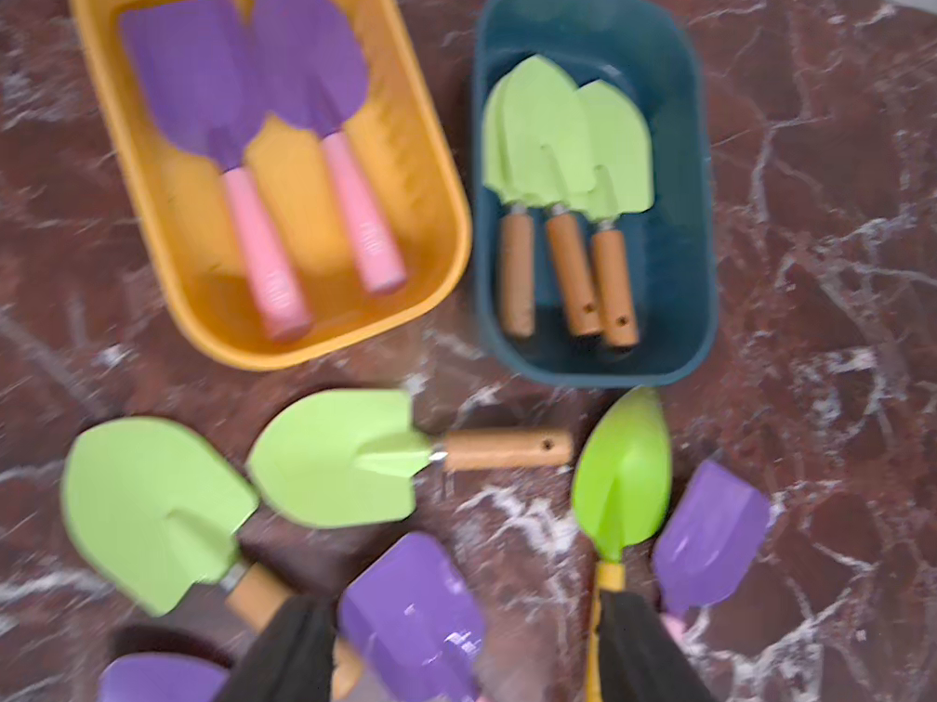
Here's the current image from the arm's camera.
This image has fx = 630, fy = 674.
To be level with the purple shovel @ (x=190, y=49), the gripper must still advance 32.6 cm.
I need to move sideways to line up with the purple shovel @ (x=190, y=49), and the move is 16.2 cm left.
